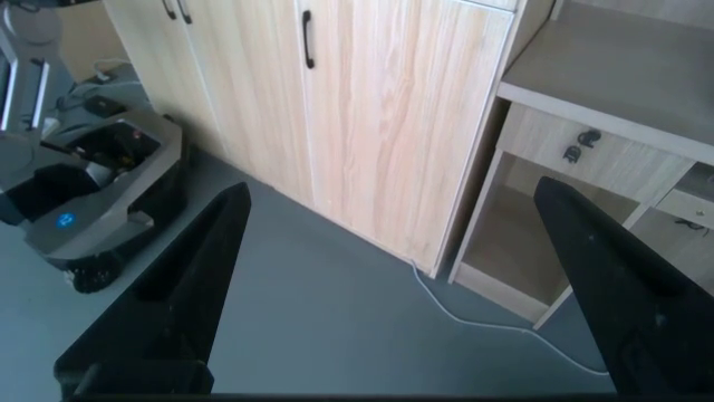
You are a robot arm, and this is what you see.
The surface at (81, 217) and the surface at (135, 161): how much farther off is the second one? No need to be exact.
About 7 inches.

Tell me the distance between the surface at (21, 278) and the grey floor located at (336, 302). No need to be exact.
Close to 38 inches.

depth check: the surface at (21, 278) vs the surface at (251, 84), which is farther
The surface at (21, 278), it's more distant.

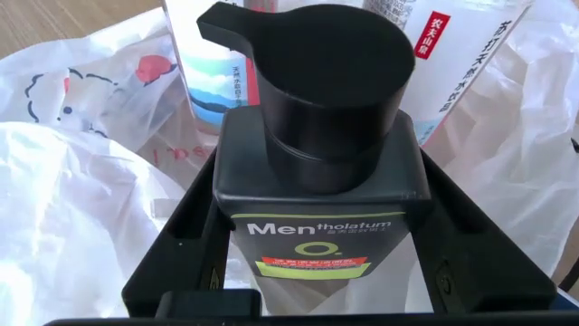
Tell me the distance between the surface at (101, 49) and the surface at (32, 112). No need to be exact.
Close to 2 inches.

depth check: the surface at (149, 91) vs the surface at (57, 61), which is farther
The surface at (149, 91), it's more distant.

